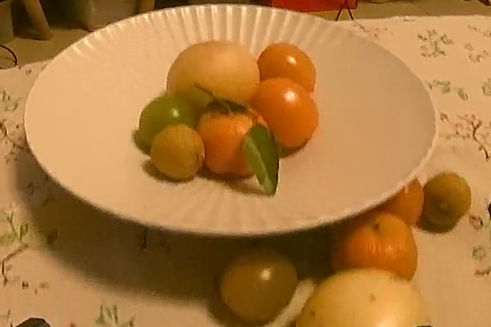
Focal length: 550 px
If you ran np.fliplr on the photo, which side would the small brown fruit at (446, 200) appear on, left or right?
left
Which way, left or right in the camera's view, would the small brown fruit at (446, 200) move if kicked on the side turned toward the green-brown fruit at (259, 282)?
right
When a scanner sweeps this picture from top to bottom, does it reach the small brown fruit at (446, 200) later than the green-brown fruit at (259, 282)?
no
